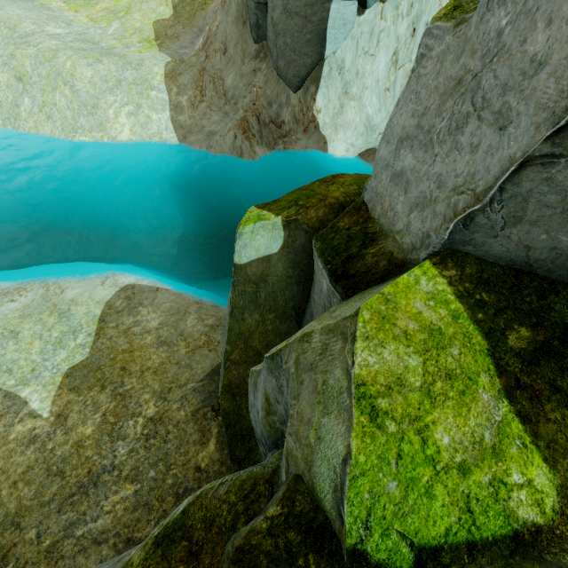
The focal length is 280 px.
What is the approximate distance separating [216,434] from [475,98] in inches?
369

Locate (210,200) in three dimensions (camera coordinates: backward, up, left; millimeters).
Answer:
(-20781, 6137, 5358)

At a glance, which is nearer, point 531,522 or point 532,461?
point 531,522

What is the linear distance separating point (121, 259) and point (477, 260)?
2052 cm

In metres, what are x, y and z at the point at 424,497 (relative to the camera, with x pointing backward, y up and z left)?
(-2.14, -1.61, -1.06)

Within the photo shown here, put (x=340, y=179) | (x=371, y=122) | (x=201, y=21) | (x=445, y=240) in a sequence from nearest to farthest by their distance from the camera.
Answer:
(x=445, y=240), (x=340, y=179), (x=371, y=122), (x=201, y=21)

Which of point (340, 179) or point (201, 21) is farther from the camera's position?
point (201, 21)

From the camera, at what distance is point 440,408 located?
245 cm

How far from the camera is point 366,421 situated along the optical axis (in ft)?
7.93

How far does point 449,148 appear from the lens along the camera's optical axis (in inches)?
135

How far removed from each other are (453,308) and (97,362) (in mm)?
10941

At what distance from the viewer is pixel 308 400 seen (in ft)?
9.69

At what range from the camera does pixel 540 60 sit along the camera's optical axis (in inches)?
90.1

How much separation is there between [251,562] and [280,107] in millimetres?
22155

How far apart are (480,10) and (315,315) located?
16.1 feet

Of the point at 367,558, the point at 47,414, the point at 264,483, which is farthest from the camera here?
the point at 47,414

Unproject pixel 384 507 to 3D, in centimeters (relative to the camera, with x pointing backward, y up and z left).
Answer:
(-211, -166, -75)

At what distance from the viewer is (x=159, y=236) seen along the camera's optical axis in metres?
20.5

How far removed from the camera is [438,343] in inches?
109

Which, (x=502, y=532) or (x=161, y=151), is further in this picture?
(x=161, y=151)

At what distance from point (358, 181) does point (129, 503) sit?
10.2 metres

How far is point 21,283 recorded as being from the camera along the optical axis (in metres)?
12.1

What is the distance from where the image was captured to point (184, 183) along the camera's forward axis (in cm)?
2052
